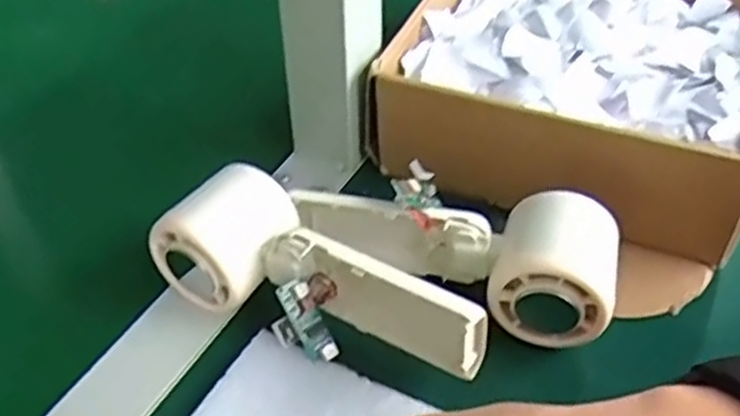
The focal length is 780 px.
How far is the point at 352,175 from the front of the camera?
0.466 metres

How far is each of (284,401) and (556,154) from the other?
185 millimetres

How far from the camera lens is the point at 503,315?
14.58 inches

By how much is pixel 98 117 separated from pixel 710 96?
0.419 m

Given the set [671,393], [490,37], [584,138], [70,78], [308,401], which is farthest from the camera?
[70,78]

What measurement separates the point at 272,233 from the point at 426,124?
0.108 m

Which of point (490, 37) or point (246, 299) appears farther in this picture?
point (490, 37)

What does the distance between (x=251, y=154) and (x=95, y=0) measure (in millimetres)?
254

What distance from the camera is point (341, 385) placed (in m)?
0.352

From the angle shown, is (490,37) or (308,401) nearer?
(308,401)

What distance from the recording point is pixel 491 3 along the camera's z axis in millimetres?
498

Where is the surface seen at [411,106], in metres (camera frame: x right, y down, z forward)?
(0.022, -0.055, 0.420)

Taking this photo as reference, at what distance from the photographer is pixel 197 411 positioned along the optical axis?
1.125ft

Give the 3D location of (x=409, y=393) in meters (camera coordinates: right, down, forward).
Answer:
(0.018, 0.083, 0.348)

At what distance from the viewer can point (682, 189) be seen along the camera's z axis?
38.4 centimetres

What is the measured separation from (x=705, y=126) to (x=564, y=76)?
0.078 metres

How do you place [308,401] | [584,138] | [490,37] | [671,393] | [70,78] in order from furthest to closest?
[70,78], [490,37], [584,138], [308,401], [671,393]

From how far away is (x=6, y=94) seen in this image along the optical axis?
2.082 feet

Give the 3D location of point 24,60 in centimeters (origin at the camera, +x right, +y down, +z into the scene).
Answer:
(-28.1, -12.0, 63.5)

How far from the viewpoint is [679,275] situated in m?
0.404

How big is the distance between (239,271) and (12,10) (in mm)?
421

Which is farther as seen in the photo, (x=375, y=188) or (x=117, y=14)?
(x=117, y=14)

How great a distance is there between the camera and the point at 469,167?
43.3 cm
